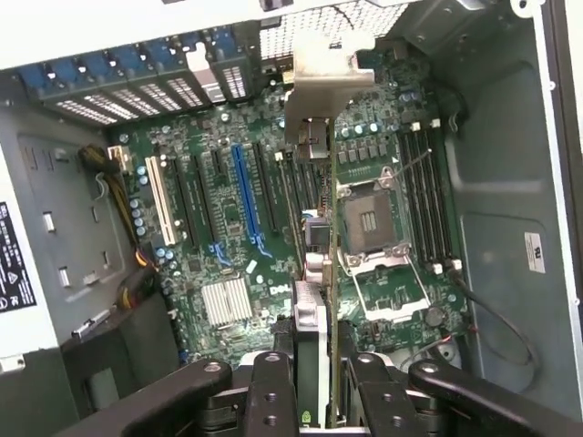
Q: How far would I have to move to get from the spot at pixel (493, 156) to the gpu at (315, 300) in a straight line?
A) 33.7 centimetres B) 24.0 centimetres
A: B)
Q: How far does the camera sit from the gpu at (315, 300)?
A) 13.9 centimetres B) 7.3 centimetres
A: A)
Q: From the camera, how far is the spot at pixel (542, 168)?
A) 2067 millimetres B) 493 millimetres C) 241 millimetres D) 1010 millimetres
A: C)
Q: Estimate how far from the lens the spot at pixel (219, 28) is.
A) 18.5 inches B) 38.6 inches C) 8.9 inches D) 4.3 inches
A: C)
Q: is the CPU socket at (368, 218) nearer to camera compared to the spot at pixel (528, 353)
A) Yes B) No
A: B)
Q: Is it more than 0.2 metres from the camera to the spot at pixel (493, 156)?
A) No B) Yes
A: B)
